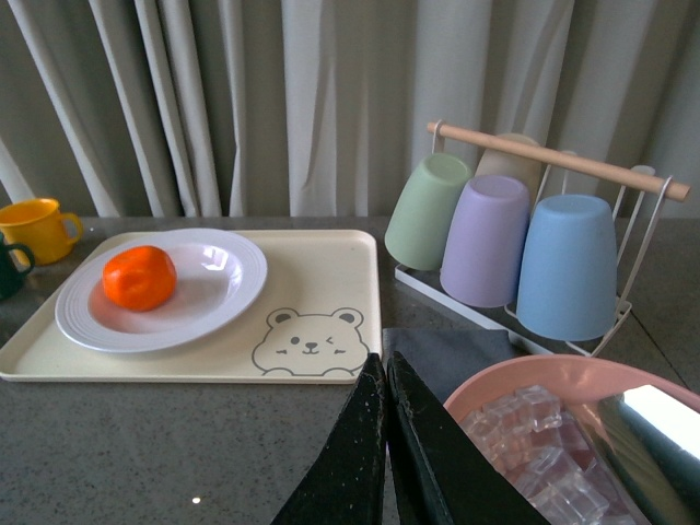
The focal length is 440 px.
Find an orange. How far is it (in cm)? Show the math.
Position in the image: (139, 278)
Endpoints: (127, 249), (151, 308)
Size in pixels = √((151 − 127)² + (308 − 249)²) = 64 px
True size ≈ 6.8 cm
Depth = focal length × true size / size in pixels = 440 × 6.8 / 64 = 46.8 cm
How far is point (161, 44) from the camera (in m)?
0.531
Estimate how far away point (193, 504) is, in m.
0.304
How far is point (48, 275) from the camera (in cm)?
56.1
